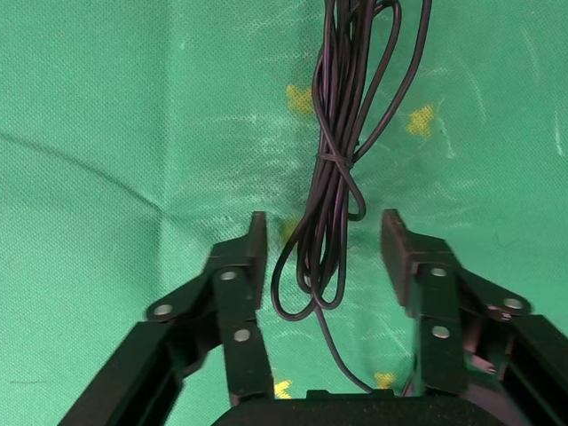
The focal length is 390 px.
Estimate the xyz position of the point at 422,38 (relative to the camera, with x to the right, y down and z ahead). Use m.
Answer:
(0.059, -0.074, 0.162)

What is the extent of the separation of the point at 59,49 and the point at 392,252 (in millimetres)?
153

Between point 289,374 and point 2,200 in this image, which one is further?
point 289,374

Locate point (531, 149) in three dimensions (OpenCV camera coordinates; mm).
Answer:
(119, -30, 179)

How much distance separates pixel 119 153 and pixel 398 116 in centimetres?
12.2

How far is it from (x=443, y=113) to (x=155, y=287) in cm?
15.4

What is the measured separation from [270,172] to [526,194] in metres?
0.126

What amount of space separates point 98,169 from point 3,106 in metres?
0.042

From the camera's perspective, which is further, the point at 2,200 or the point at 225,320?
the point at 2,200

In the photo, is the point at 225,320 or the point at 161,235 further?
the point at 161,235

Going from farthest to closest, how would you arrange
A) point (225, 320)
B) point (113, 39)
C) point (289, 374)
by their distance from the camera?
point (289, 374) → point (113, 39) → point (225, 320)

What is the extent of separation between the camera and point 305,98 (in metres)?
0.167

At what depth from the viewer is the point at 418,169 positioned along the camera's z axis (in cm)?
17.8

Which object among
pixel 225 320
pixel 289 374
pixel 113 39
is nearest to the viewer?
pixel 225 320

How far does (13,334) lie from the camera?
0.594 feet

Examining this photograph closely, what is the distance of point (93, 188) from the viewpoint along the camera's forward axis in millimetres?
169

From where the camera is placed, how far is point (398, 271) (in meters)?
0.132

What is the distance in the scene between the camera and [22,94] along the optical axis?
159mm

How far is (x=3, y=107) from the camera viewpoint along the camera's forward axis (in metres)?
0.160

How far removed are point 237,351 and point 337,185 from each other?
0.090 metres

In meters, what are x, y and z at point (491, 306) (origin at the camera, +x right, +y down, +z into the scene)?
(0.056, 0.025, 0.101)

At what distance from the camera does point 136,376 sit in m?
0.084

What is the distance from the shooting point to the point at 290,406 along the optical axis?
71 millimetres
